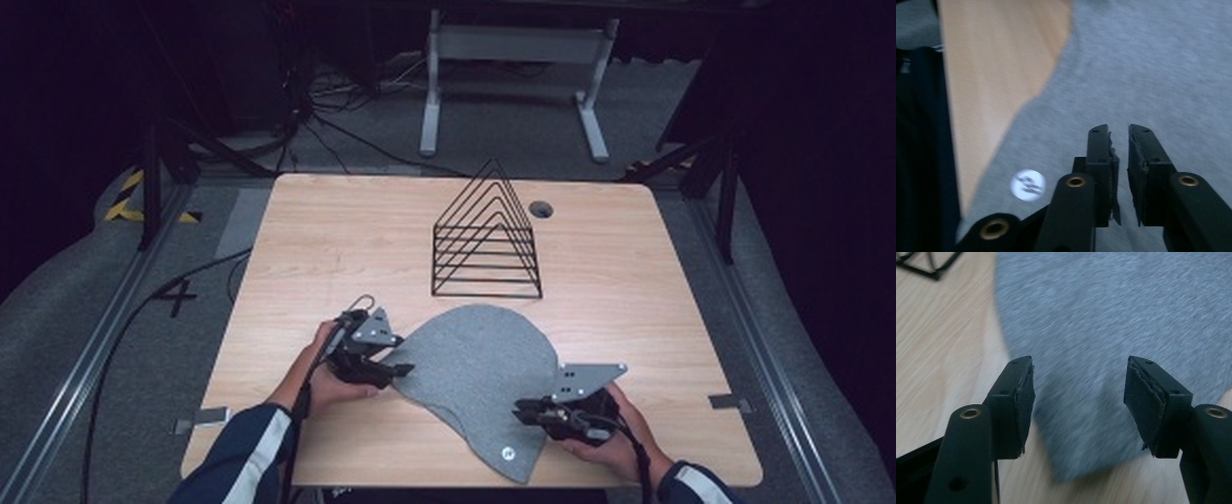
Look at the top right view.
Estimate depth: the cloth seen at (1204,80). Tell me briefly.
Looks like 16.9 cm.
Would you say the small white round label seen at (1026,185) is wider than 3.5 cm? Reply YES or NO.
NO.
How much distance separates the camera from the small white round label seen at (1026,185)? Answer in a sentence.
I'd estimate 13.9 cm.
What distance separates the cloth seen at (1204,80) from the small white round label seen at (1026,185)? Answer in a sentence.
My estimate is 14.2 cm.
